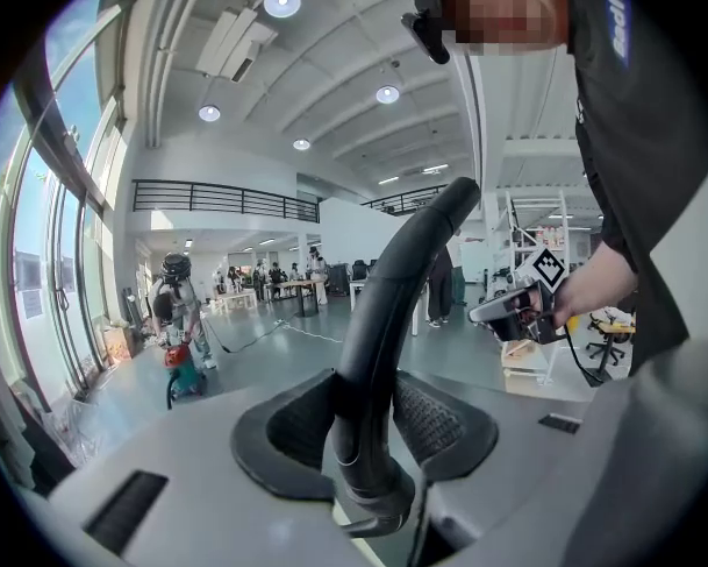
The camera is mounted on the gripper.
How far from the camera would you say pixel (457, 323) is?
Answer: 267 cm.
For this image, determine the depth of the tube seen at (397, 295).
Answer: 11 cm.
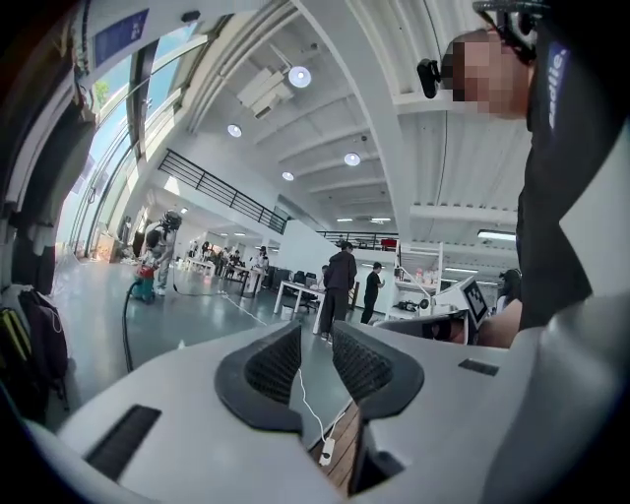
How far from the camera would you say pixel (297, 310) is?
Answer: 393 cm.
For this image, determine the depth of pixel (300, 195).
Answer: 866 cm.
